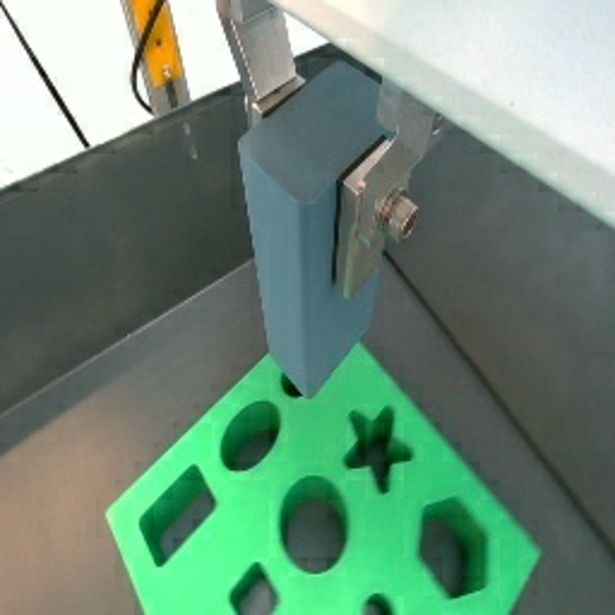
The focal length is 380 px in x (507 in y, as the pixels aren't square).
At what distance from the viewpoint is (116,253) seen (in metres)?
0.375

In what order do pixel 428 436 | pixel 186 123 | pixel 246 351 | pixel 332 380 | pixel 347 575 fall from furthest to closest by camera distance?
pixel 246 351
pixel 186 123
pixel 332 380
pixel 428 436
pixel 347 575

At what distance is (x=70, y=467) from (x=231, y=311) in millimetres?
194

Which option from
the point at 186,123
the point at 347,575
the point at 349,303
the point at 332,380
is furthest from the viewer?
the point at 186,123

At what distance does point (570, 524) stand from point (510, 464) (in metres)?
0.055

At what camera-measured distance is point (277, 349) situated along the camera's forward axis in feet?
0.602

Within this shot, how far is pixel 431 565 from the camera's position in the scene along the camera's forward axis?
306 millimetres

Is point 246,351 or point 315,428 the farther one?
point 246,351

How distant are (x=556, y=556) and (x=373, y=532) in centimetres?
16.7

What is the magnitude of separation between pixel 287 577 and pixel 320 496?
0.066m

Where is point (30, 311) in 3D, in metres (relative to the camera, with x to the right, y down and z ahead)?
(-0.257, 0.003, 0.353)

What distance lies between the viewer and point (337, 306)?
162 mm

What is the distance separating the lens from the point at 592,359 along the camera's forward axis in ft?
1.049

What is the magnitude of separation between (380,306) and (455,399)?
0.358ft

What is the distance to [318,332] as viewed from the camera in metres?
0.161

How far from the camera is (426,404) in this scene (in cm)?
37.4

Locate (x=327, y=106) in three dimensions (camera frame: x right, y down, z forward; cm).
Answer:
(0.9, -5.0, 12.5)

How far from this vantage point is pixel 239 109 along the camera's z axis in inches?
15.18

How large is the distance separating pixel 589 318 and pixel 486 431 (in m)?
0.116

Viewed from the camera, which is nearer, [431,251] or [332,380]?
[332,380]

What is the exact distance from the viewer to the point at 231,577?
265mm

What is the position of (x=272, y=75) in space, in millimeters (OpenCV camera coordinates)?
(-10, -60, 128)

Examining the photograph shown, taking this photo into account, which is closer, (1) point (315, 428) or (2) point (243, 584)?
(2) point (243, 584)
